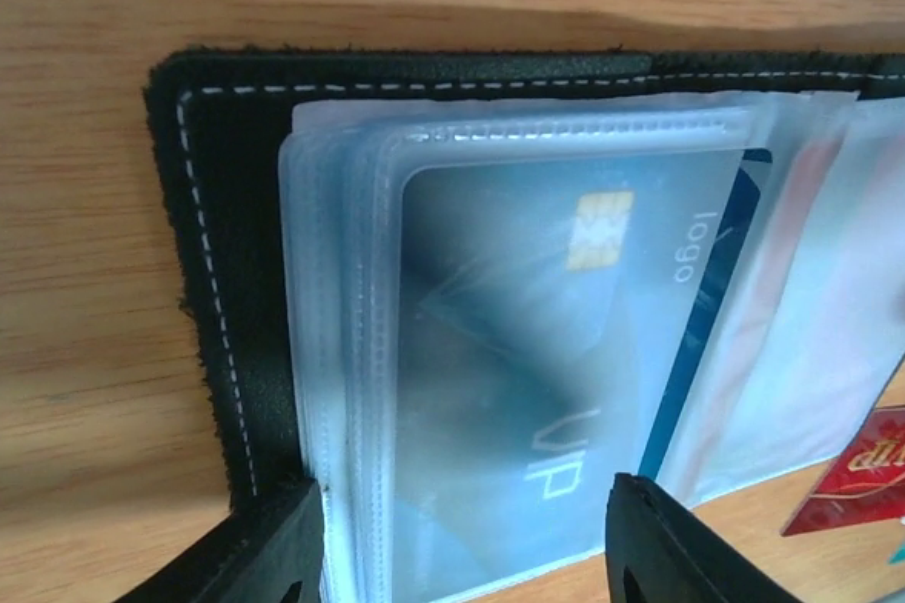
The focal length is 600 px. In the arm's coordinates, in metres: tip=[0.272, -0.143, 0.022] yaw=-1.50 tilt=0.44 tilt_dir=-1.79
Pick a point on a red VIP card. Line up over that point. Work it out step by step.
Red VIP card: pixel (898, 468)
Going straight down, the gripper lands at: (459, 496)
Gap right in the image ≈ 0.161 m
Gap up in the image ≈ -0.077 m, after correcting for the viewing angle (in raw pixels, the point is above the landing spot)
Image right, in the arm's axes = (cos(yaw), sin(yaw)) = (cos(-1.50), sin(-1.50)) = (0.071, -0.997)
Image up, in the arm's axes = (-sin(yaw), cos(yaw)) = (0.997, 0.071)
Move = gap right × image right + gap up × image up = 0.161 × (0.071, -0.997) + (-0.077) × (0.997, 0.071) = (-0.065, -0.166) m
Goal = tip + move = (0.272, -0.143) + (-0.065, -0.166) = (0.207, -0.309) m
Length of the move = √((-0.065)² + (-0.166)²) = 0.178 m
Lined up before moving (within 0.02 m)? 0.178 ≥ 0.02, so no
